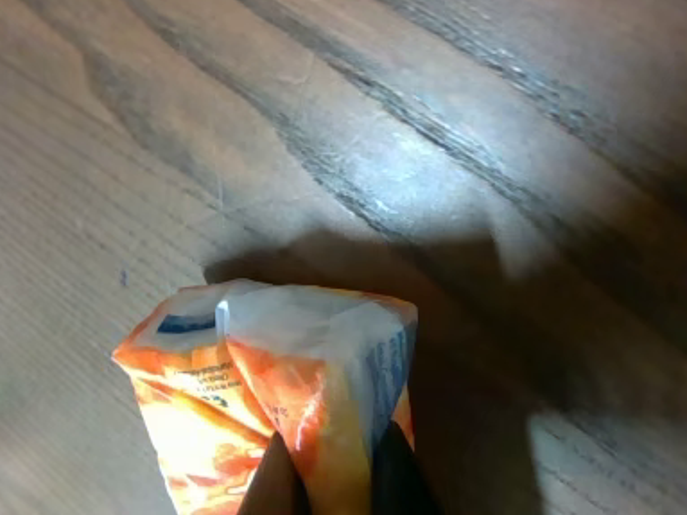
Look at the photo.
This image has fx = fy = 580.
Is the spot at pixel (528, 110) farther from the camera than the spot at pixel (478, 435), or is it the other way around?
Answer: the spot at pixel (478, 435)
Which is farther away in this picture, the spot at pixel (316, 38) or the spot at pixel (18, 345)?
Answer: the spot at pixel (18, 345)
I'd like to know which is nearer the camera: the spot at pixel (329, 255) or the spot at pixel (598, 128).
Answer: the spot at pixel (598, 128)
